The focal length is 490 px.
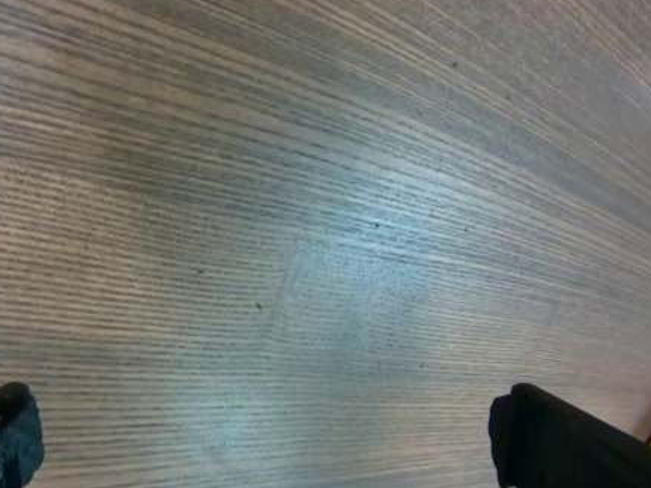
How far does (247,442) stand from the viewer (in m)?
0.176

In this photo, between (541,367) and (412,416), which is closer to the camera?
(412,416)

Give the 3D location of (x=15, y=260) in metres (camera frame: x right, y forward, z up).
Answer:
(-0.075, 0.110, -0.004)

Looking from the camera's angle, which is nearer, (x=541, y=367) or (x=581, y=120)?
(x=581, y=120)

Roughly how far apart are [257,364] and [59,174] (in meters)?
0.090

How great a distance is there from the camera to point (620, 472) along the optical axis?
0.229ft

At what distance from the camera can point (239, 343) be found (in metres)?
0.158

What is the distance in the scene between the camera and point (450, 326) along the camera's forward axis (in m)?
0.218

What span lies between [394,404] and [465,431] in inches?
2.57

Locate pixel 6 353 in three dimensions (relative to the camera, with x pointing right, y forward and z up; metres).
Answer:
(-0.082, 0.117, -0.028)

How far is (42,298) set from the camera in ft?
0.384

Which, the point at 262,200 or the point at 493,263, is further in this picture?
the point at 493,263

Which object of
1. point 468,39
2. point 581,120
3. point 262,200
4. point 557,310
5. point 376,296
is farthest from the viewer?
point 557,310

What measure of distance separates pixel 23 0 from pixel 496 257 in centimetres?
19.2

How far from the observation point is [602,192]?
0.807 ft

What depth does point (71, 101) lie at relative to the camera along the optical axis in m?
0.105

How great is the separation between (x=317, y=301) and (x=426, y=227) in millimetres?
50

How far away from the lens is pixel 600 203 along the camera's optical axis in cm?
24.9

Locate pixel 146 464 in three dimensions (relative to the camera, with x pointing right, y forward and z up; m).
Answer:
(-0.058, 0.154, -0.072)

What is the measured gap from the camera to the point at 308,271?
0.163 meters

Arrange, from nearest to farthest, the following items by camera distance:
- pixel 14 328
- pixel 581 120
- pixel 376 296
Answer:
pixel 14 328 → pixel 376 296 → pixel 581 120

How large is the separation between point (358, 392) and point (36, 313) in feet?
0.417

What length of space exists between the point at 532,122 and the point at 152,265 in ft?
0.505
